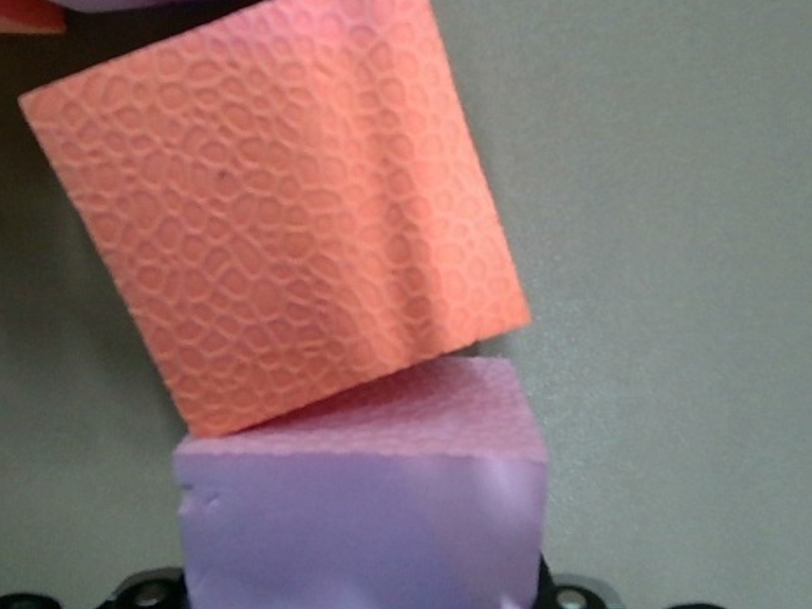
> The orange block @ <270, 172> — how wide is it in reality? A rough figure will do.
~6 cm
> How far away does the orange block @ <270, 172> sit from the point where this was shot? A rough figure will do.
~10 cm
